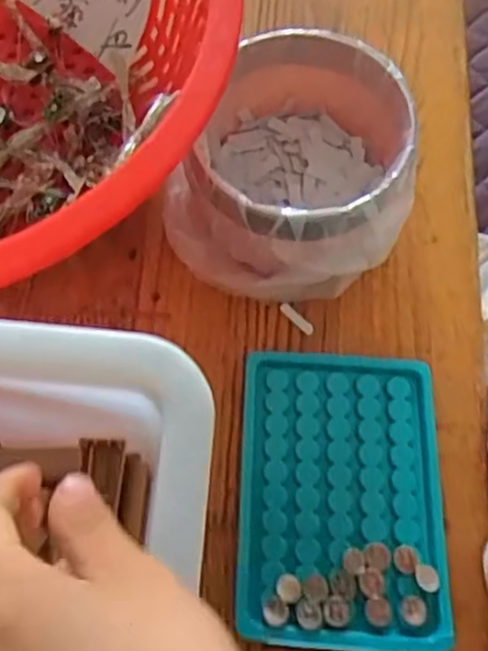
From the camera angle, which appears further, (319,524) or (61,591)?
(319,524)

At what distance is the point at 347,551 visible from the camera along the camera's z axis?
1.177 ft

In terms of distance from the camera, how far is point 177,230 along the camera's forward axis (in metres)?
0.40

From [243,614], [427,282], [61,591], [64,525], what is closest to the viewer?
[61,591]

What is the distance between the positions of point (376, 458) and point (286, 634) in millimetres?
91

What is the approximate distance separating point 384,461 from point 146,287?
0.16m

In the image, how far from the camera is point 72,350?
0.27 metres

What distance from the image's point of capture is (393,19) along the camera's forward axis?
479 millimetres

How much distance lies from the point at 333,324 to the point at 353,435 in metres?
0.06

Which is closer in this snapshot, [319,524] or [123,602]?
[123,602]

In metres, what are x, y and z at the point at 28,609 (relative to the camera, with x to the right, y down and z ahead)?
(-0.054, 0.070, 0.186)

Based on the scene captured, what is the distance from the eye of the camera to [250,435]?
37.7cm

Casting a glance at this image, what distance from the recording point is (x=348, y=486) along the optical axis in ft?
1.22

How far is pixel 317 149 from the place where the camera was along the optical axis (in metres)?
0.42

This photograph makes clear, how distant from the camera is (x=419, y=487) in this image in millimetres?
373

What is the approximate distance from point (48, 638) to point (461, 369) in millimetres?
280

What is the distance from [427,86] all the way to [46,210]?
0.26m

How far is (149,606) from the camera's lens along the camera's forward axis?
0.20m

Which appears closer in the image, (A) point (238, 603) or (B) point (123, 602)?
(B) point (123, 602)

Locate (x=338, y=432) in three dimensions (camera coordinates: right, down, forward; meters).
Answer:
(0.047, 0.053, 0.380)

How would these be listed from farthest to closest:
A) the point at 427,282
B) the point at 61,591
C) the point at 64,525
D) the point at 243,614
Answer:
the point at 427,282 → the point at 243,614 → the point at 64,525 → the point at 61,591

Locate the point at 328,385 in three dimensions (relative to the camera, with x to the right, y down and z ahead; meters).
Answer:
(0.044, 0.030, 0.388)

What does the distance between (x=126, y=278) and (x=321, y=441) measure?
14.0 cm
